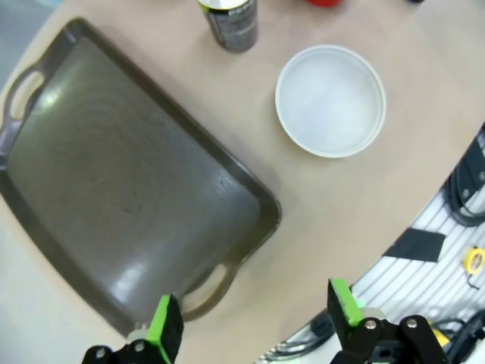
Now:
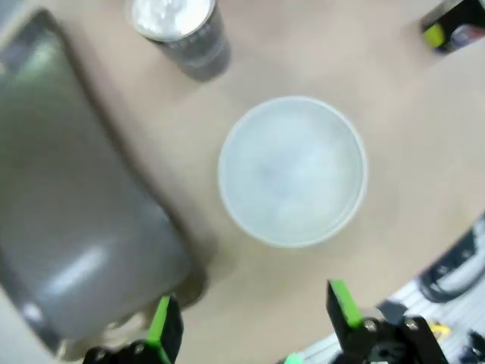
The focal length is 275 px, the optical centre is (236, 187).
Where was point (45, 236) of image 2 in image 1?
[124, 199]
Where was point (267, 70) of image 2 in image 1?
[285, 35]
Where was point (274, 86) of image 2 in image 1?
[293, 46]
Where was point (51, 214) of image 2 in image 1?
[129, 176]
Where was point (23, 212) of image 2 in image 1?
[99, 183]
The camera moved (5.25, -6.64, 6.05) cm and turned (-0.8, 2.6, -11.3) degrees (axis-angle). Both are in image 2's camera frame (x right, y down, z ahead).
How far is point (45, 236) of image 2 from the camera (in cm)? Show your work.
Match in image 1: (124, 199)
Lens distortion: too large to triangulate
Depth by eye ~ 22.7 cm
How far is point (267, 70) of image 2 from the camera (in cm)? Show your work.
Match in image 1: (285, 35)
Lens distortion: too large to triangulate
Depth by eye ~ 23.1 cm
